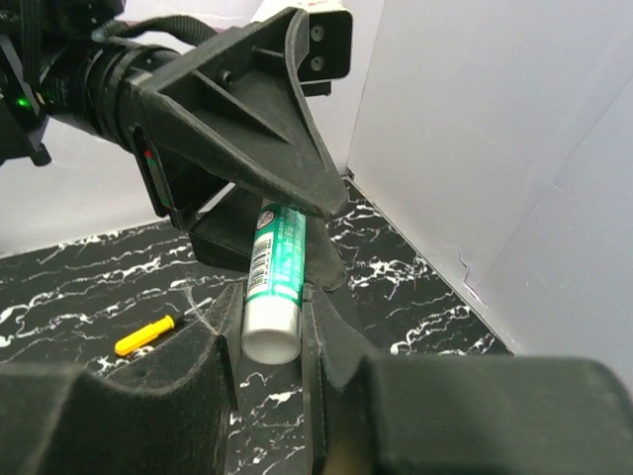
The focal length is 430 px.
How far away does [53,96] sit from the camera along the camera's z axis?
217 millimetres

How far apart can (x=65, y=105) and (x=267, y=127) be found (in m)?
0.128

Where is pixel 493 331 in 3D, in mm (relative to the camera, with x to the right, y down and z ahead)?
(281, 149, 694)

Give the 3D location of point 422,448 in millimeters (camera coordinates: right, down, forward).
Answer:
(8, 15, 31)

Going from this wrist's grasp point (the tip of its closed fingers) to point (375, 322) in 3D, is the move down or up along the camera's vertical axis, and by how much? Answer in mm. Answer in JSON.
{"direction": "down", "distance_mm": 112}

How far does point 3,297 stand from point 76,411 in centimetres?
70.1

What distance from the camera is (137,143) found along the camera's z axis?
179 millimetres

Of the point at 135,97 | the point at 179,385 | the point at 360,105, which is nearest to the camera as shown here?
the point at 179,385

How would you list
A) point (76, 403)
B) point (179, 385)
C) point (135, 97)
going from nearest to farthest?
point (76, 403) → point (179, 385) → point (135, 97)

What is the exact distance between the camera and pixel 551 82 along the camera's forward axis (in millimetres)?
564

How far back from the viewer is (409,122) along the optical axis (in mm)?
783

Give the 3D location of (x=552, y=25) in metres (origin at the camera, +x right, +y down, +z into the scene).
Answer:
(0.293, -0.264, 0.546)

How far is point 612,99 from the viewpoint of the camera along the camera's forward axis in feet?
1.674

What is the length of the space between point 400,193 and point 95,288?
1.870 feet

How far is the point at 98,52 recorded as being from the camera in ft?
0.677

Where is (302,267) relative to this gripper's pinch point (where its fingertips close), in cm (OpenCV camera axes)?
(1.0, -0.9, 0.2)

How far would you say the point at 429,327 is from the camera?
67.8 centimetres

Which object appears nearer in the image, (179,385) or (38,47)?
(179,385)

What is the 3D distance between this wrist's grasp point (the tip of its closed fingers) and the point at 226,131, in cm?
6.4

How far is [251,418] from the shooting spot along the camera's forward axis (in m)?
0.526

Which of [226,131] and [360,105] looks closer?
[226,131]

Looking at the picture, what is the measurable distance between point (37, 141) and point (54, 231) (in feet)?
1.841

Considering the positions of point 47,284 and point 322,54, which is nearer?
point 322,54

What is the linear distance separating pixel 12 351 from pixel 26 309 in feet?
0.228

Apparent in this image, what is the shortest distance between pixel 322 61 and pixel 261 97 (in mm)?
97

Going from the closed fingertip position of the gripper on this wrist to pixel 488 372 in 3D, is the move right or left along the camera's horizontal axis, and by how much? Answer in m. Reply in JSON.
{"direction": "right", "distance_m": 0.028}

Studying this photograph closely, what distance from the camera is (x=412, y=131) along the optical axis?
30.81 inches
